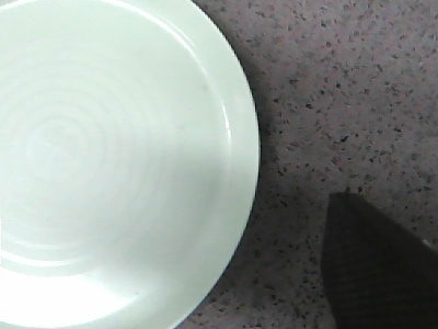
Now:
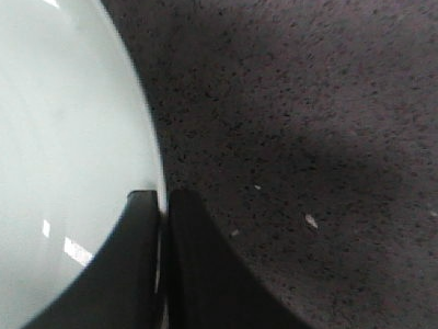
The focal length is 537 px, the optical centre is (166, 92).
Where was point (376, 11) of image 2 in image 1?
out of view
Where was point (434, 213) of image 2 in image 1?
out of view
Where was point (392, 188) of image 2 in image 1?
out of view
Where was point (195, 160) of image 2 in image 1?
[298, 175]
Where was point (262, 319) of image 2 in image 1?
on the gripper
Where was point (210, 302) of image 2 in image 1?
on the gripper
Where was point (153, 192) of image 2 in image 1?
on the gripper
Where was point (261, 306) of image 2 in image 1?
on the gripper
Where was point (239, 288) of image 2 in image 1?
on the gripper
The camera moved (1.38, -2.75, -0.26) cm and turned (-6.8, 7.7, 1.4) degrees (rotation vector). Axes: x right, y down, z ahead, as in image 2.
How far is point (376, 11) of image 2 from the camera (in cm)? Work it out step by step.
In image 1: out of view, so can't triangulate
Depth by eye: about 30.1 cm
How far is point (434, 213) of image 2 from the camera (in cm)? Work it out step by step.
In image 1: out of view, so can't triangulate
Depth by eye: about 28.7 cm
